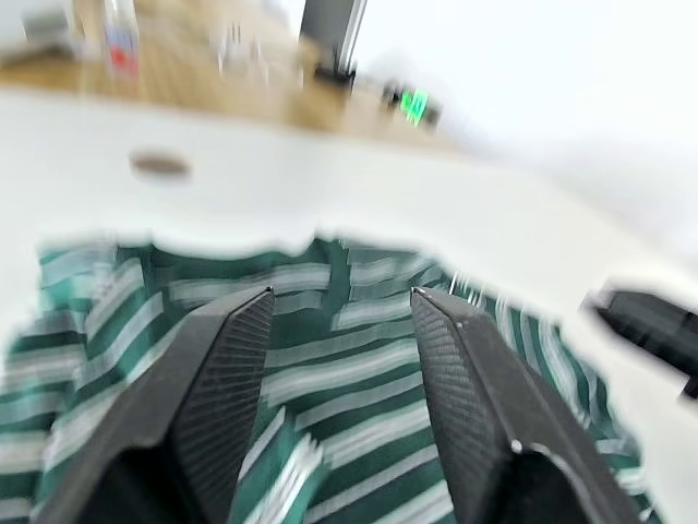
**Check if the point at x=260, y=69 is closer to camera than the point at x=200, y=371.**
no

**Please estimate how far the point at x=474, y=312 lies from the point at x=76, y=95. No need to be exact.**
43 cm

**More than 20 cm between the camera and the point at x=474, y=312?**
no

**Find the distance between the point at x=76, y=95 and the camera. No need to be exact.**
32 cm

**How far from the point at x=399, y=360 is the point at x=200, y=371? No need to be exact.**
16 cm

**What's the range from the camera to the point at x=173, y=265? No need to be exact.**
21 cm

